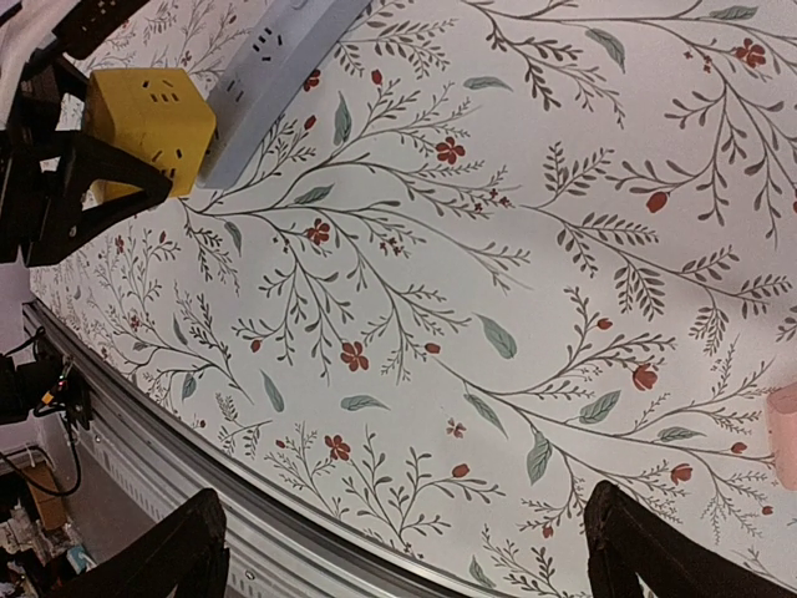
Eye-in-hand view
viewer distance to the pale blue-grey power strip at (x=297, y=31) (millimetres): 201
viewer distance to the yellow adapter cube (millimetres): 170
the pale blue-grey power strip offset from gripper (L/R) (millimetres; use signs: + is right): -58
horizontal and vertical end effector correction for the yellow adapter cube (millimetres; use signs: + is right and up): (-122, 97)
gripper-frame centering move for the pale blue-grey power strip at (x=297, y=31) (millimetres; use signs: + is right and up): (-58, 137)
